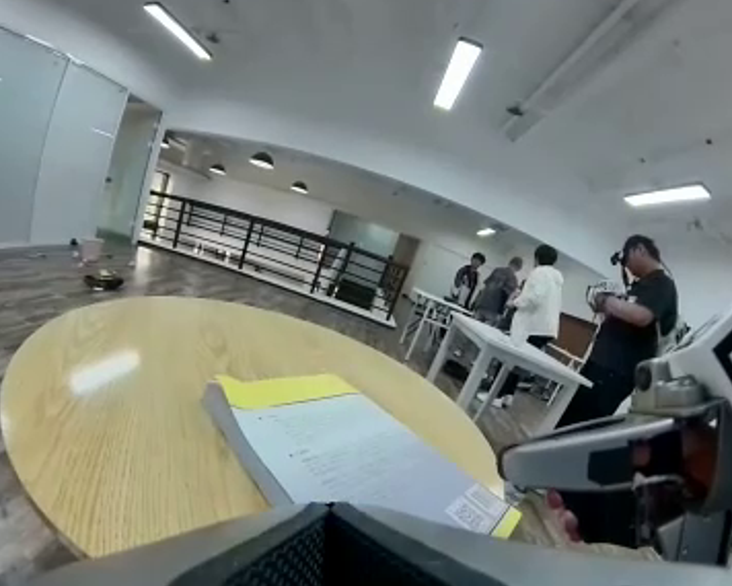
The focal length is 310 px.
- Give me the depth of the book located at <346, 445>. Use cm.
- It's 24.5 cm away.
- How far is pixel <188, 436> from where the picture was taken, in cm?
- About 19.7 cm from the camera.
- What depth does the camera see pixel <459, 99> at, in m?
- It's roughly 4.303 m from the lens.
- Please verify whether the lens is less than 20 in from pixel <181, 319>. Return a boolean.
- true
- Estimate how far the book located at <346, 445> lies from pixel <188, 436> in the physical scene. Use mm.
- Straight line: 133 mm.
